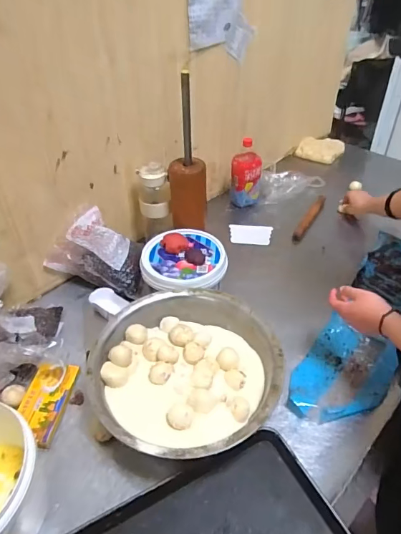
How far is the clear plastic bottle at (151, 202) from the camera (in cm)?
109.4
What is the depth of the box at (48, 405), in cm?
78.9
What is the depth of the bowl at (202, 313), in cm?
77.8
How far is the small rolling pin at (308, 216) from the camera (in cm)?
126.9
